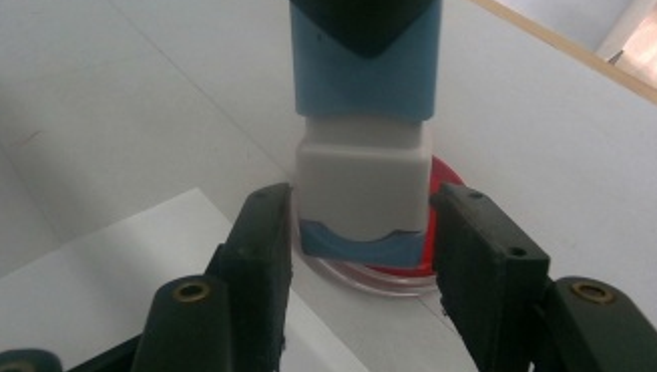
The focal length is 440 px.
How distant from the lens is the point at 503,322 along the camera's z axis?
0.221ft

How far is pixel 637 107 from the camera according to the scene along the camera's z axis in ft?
1.056

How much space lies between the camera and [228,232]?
0.551 ft

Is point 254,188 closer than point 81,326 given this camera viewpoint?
No

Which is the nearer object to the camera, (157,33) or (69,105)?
(69,105)

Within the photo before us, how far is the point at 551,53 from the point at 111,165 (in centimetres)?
33.8

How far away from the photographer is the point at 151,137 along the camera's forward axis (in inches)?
7.65

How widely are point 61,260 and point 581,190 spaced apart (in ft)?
0.809

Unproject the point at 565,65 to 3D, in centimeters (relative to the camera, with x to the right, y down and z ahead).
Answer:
(18.6, -9.5, 34.5)

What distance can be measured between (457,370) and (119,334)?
0.365 ft

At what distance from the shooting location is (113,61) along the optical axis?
0.744ft

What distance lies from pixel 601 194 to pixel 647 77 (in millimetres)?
2245

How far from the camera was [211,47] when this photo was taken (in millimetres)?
256

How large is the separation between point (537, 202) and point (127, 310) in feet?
0.632

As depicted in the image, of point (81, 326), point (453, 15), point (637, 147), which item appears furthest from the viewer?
point (453, 15)

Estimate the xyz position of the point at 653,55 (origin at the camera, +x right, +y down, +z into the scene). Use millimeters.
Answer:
(1644, -660, 2218)

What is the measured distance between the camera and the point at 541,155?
0.252 metres

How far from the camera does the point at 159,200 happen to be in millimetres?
171

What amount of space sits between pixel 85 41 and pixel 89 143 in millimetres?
83

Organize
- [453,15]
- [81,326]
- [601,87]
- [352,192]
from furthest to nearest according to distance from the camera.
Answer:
[453,15]
[601,87]
[81,326]
[352,192]

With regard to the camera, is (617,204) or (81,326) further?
(617,204)

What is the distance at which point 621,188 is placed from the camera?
24.8 centimetres

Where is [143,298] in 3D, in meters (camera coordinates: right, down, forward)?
(-0.061, 0.037, 0.142)
